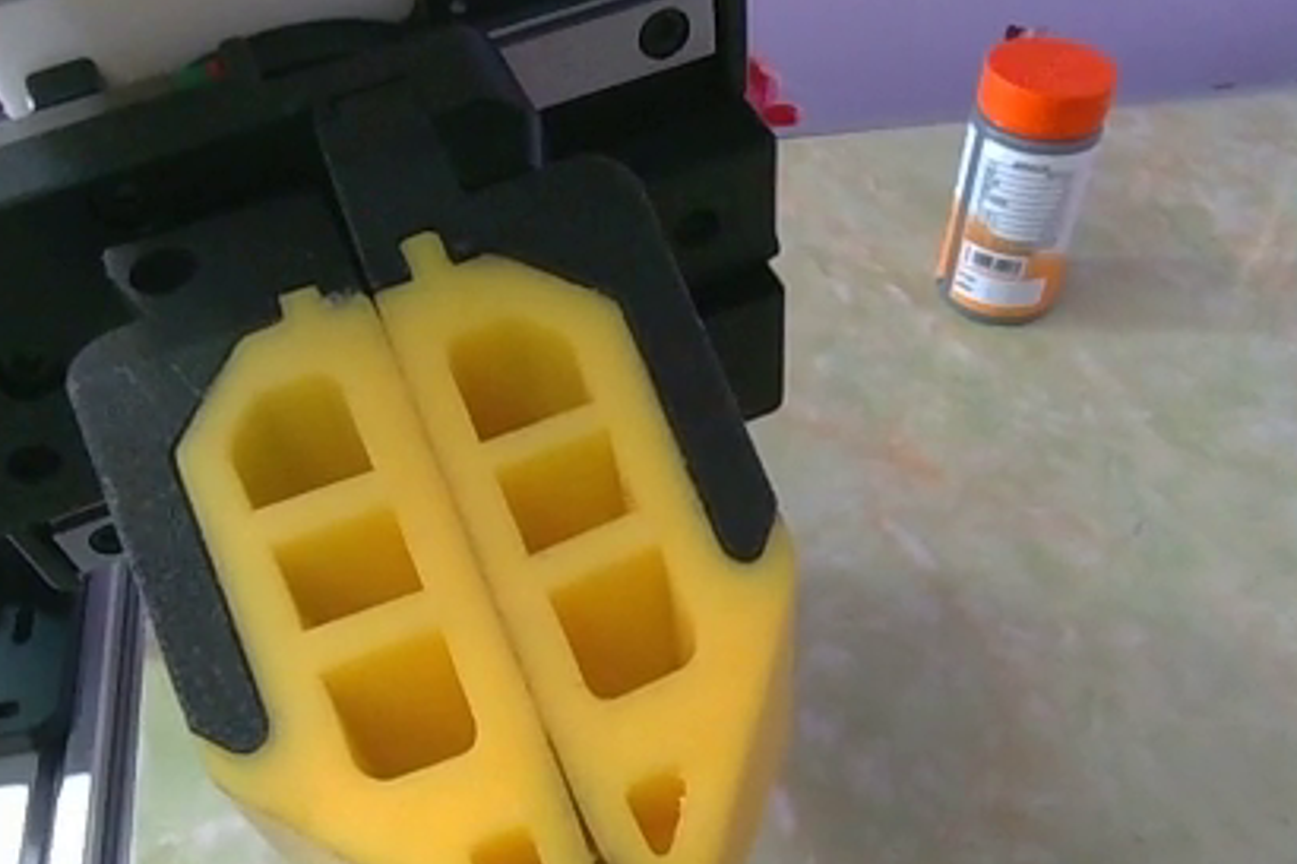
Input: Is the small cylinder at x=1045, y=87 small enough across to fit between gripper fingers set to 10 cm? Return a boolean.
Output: True
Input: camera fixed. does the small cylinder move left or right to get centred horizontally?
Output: Left
